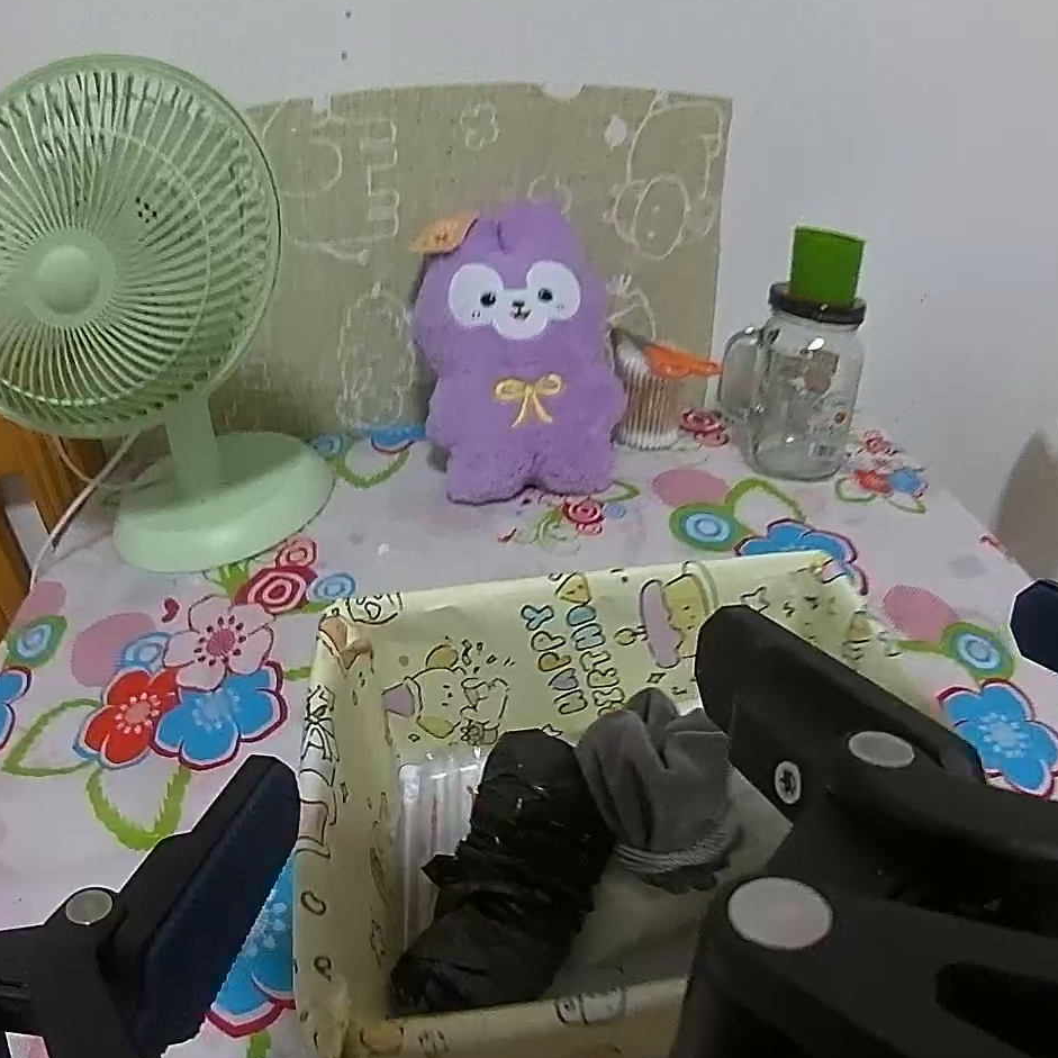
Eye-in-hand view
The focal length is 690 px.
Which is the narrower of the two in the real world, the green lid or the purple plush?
The green lid.
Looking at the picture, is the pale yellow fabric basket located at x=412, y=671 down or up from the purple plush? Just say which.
Down.
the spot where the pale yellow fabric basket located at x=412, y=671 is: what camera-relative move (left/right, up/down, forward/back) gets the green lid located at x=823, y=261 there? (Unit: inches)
Left 9.2in, down 9.8in and back 6.5in.
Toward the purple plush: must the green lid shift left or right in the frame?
Left.
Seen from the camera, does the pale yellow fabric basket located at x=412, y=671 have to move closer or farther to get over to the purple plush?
Farther.
